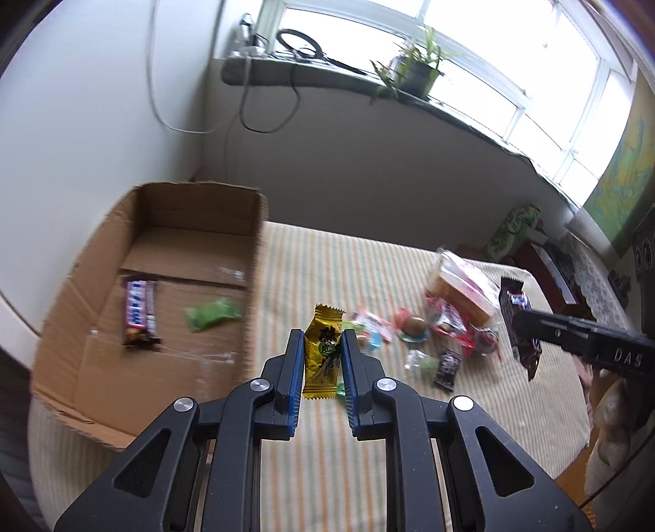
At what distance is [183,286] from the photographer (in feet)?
0.721

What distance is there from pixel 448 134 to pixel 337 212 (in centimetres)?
41.2

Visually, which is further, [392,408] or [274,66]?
[274,66]

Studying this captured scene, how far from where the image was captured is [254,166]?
617mm

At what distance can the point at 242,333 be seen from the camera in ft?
0.678

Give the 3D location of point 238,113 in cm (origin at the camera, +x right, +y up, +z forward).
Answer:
(-20.5, 39.0, 50.4)

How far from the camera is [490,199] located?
0.720m

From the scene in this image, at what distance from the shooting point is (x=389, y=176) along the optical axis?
664 millimetres

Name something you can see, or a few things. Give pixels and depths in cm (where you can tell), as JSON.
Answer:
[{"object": "plant", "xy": [414, 70], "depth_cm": 45.5}, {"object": "green packet", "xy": [213, 313], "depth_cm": 20.8}, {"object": "open cardboard box", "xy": [102, 319]}, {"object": "bagged bread pack", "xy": [463, 287], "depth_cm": 27.3}, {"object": "yellow-wrapped candy", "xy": [324, 354], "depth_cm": 11.0}, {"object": "striped tablecloth", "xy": [328, 262], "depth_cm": 29.5}]

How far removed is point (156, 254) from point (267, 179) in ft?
1.575

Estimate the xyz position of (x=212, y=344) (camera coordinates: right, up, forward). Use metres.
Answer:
(-0.093, -0.061, 0.192)

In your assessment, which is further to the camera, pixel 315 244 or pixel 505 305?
pixel 315 244

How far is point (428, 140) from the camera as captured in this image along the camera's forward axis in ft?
1.891

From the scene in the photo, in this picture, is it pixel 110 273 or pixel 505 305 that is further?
pixel 110 273

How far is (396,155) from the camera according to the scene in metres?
0.612

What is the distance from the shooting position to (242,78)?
437mm

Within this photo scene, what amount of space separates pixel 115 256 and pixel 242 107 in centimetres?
48.6

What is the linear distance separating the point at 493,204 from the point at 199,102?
968 millimetres
